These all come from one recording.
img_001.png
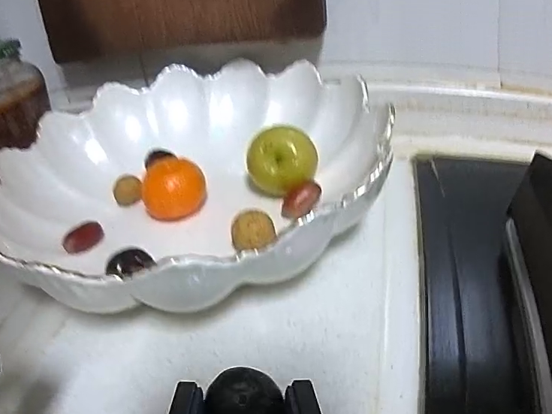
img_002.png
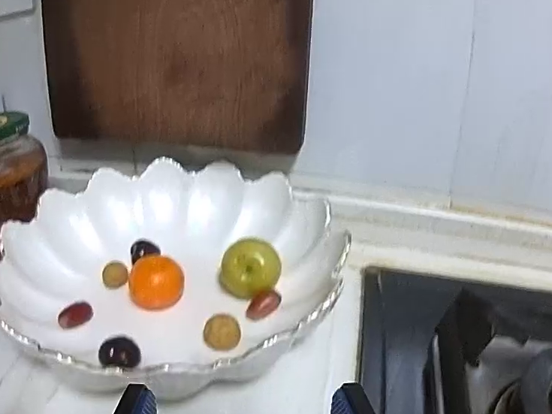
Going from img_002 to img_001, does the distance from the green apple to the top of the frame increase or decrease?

decrease

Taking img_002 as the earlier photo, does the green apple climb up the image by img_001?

yes

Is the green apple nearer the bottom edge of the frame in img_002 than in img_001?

yes

